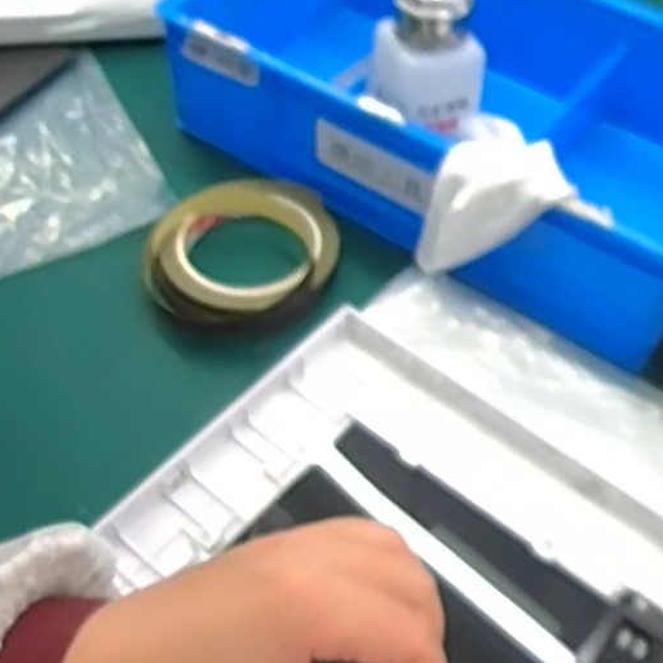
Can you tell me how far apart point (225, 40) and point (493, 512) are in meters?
0.304

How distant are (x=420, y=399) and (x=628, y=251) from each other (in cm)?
12.2

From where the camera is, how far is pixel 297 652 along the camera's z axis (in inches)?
8.66

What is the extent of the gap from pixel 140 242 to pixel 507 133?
213mm

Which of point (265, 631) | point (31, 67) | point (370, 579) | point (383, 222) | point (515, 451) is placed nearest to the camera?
point (265, 631)

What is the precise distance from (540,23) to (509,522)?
303 millimetres

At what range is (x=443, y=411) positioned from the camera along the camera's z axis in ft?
1.400

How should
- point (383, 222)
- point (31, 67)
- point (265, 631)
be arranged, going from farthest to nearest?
point (31, 67), point (383, 222), point (265, 631)

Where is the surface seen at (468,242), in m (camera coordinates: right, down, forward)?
(0.070, -0.045, 0.450)

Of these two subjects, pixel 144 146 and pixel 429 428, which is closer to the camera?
pixel 429 428

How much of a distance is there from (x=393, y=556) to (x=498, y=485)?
0.521 ft

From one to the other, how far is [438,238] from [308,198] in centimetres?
10.8

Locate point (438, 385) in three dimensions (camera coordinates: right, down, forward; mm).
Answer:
(54, 27, 434)

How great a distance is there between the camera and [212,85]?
54.0cm

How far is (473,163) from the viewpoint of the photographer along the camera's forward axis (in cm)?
43.5

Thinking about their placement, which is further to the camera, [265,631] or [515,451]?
[515,451]

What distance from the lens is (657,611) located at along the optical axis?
1.196 ft

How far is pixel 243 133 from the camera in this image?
55.1cm

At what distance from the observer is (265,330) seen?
1.540ft

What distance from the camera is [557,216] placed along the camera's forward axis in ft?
1.407

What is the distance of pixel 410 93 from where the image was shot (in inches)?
18.53

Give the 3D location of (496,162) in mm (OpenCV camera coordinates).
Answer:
(82, -83, 434)

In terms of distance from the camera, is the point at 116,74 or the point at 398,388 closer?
the point at 398,388
